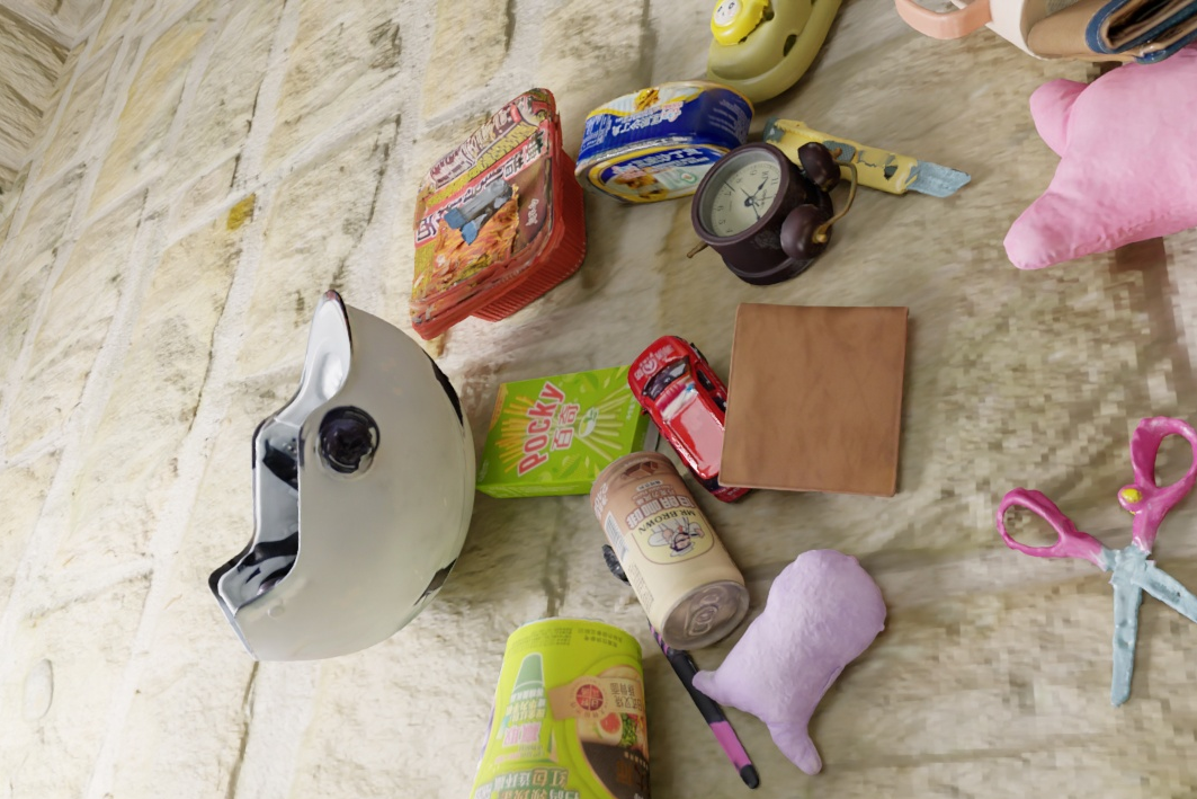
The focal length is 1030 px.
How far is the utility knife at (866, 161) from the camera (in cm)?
67.2
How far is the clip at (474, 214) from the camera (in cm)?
78.3
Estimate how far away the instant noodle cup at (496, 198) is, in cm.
84.0
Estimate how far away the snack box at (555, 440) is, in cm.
73.4
